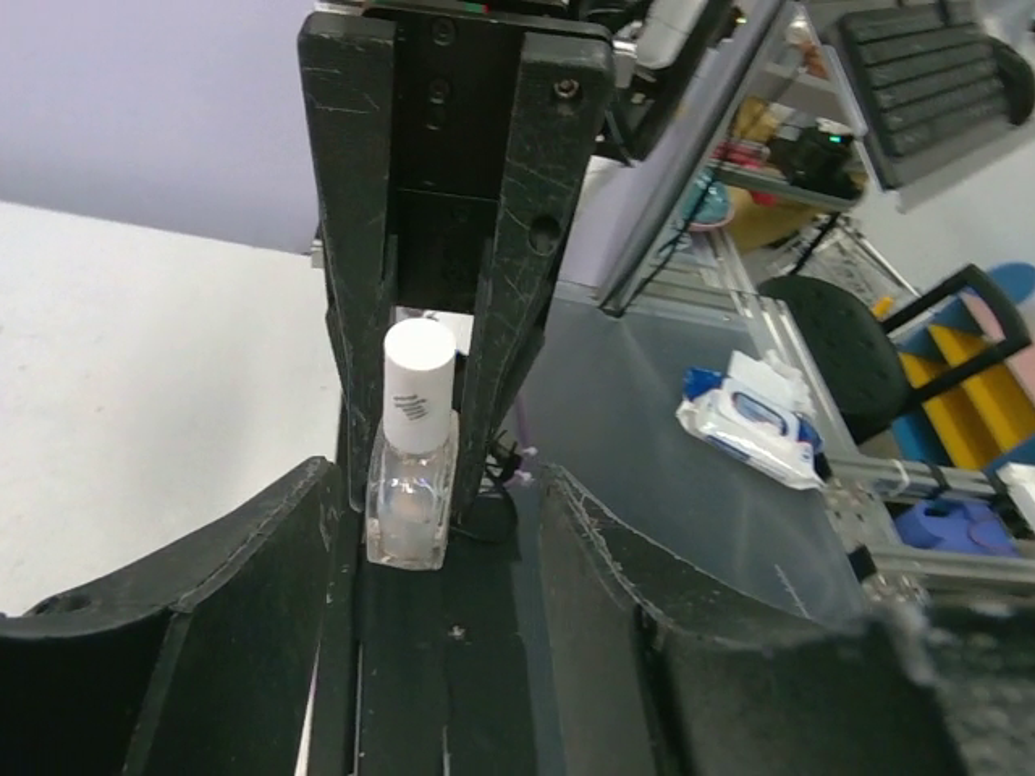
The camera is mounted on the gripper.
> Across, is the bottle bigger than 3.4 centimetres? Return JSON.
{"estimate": false}
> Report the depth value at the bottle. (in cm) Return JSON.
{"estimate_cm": 16.2}
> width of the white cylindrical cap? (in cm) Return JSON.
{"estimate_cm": 1.5}
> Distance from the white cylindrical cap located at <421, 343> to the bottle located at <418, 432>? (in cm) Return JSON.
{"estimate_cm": 2.3}
